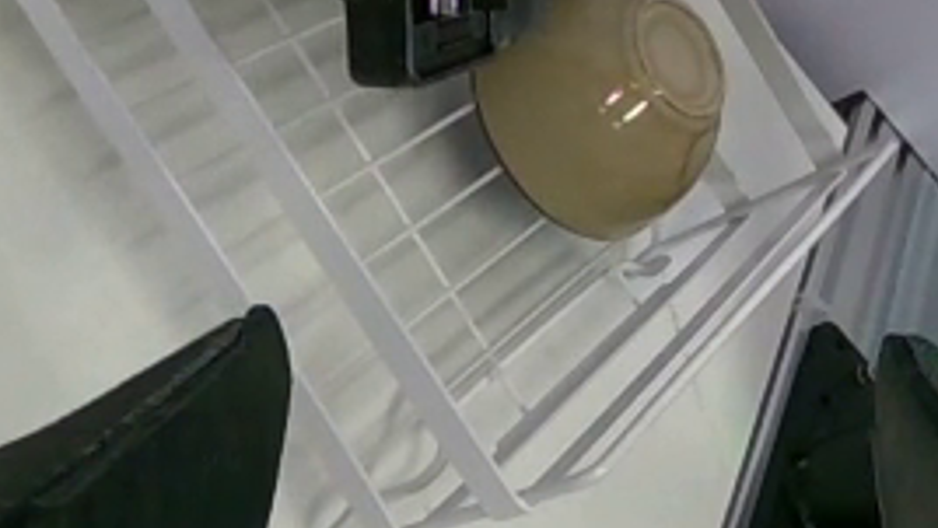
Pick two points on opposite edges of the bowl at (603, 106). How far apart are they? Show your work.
True size: about 9.9 cm
Opposite edges: (530, 199), (685, 5)
Apparent size = sqrt((685 - 530)^2 + (199 - 5)^2) = 248 px
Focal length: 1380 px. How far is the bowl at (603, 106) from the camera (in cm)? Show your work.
Depth = focal length * true size / apparent size = 1380 * 9.9 / 248 = 55.1 cm
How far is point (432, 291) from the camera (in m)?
0.536
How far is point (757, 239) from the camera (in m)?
0.659
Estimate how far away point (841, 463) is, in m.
0.637
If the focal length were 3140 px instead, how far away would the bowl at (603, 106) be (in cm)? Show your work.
Depth = focal length * true size / apparent size = 3140 * 9.9 / 248 = 125.3 cm
